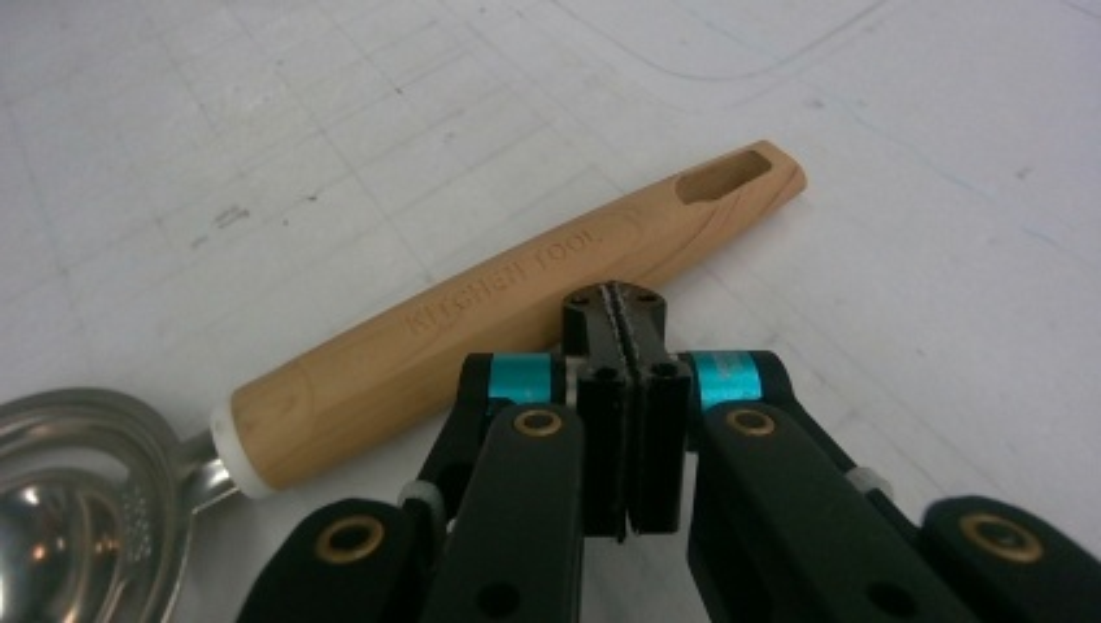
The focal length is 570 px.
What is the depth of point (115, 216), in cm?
14.4
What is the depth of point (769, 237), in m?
0.121
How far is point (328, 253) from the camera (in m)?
0.131
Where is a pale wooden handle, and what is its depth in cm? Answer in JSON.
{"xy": [357, 390], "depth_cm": 10.0}
